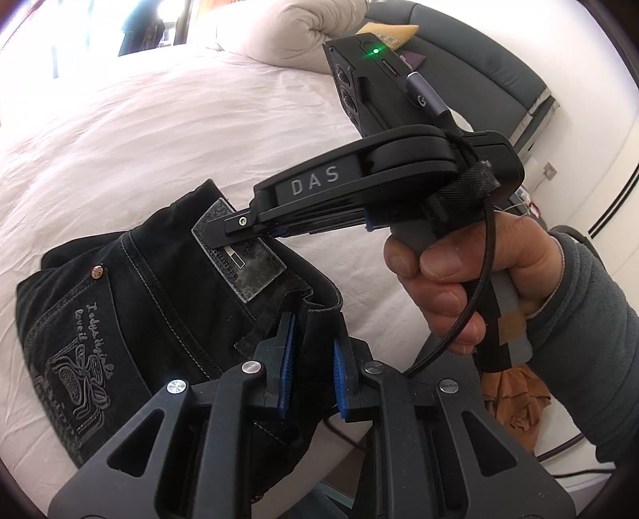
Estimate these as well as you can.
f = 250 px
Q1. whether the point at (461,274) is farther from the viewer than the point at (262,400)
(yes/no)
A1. Yes.

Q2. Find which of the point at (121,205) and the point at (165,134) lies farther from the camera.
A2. The point at (165,134).

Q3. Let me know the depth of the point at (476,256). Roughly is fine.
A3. Roughly 0.09 m.

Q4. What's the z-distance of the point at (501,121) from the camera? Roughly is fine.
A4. Roughly 1.10 m.

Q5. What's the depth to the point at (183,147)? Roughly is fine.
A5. Roughly 0.33 m.

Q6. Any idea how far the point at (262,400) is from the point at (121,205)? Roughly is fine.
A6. Roughly 0.30 m.

